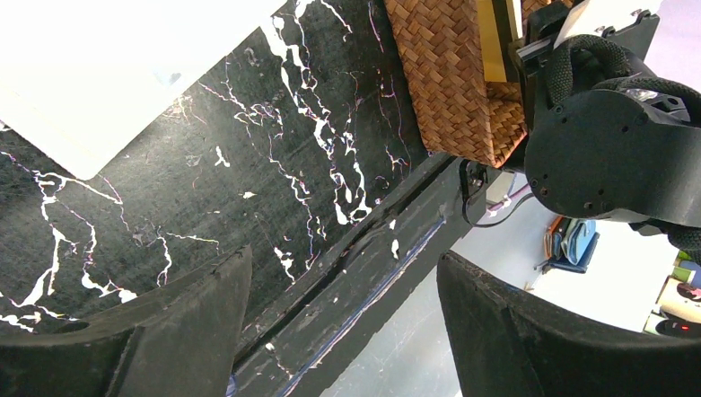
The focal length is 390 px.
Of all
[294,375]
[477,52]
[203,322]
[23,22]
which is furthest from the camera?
[294,375]

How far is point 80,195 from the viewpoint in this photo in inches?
7.71

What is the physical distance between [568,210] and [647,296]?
2.867 metres

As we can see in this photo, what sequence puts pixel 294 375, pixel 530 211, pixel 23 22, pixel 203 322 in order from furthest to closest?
pixel 530 211 → pixel 294 375 → pixel 23 22 → pixel 203 322

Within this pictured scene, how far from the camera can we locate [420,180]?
0.425 metres

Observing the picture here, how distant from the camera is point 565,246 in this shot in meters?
0.800

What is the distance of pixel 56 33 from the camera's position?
0.168 meters

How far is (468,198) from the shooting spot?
50.3 centimetres

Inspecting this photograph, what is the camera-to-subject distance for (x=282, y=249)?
12.03 inches

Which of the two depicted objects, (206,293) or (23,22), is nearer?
(206,293)

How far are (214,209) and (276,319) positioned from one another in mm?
126

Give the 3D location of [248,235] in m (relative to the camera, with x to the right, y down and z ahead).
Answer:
(-0.074, 0.027, 0.279)

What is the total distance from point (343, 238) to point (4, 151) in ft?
0.802

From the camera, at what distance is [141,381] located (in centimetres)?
7.1

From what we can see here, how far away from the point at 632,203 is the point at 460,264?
0.263ft

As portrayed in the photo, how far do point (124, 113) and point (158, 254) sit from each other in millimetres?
87

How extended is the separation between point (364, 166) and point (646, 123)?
8.81 inches

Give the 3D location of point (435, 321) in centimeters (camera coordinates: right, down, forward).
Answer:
(12.3, 17.7, 55.6)

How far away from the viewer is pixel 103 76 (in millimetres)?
184

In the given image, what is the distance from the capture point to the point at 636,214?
6.03 inches

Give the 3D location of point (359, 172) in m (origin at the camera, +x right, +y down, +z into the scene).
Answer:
(0.008, -0.022, 0.343)

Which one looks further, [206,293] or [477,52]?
[477,52]

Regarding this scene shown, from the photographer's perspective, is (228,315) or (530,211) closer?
(228,315)
